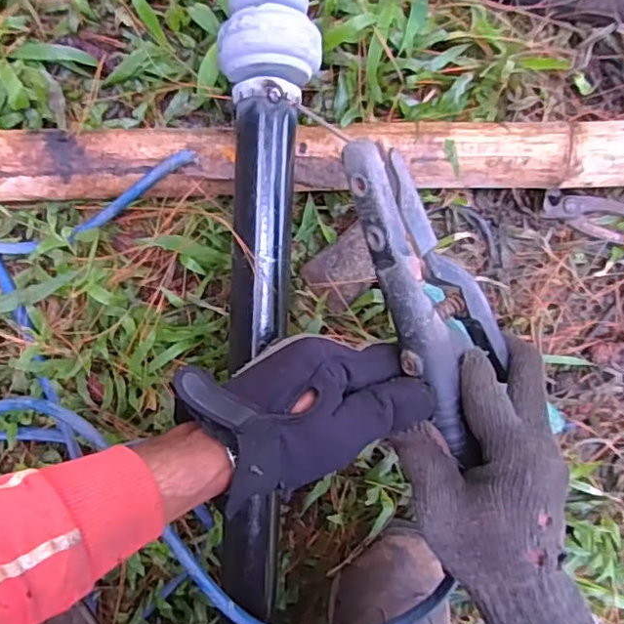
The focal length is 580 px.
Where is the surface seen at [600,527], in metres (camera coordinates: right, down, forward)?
(0.266, 0.202, 0.562)

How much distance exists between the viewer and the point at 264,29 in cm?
40.0

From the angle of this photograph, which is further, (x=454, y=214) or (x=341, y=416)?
(x=454, y=214)

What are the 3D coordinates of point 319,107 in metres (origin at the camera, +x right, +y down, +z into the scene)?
(0.005, -0.179, 0.524)

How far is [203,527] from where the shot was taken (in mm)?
506

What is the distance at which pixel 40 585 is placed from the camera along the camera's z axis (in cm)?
25.8

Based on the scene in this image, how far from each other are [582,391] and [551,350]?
0.049 meters

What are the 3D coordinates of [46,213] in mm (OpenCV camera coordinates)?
(-229, -84, 484)

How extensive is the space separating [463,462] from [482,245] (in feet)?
0.815

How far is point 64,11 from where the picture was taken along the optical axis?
1.598 ft

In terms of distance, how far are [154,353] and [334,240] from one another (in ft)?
0.610

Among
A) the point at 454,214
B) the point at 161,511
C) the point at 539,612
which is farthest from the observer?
the point at 454,214

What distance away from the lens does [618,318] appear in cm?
58.4

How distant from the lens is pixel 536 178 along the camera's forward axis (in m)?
0.526

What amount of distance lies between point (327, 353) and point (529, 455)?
0.129 m

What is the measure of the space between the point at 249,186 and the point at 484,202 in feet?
0.802

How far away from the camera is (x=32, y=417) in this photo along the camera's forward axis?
1.607ft

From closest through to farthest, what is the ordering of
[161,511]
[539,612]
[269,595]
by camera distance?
[161,511]
[539,612]
[269,595]

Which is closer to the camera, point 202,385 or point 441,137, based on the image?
point 202,385

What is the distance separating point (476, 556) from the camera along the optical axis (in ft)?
1.118

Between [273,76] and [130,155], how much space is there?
132 millimetres

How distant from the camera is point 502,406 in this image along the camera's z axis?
0.361m

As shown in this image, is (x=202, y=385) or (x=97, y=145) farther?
(x=97, y=145)
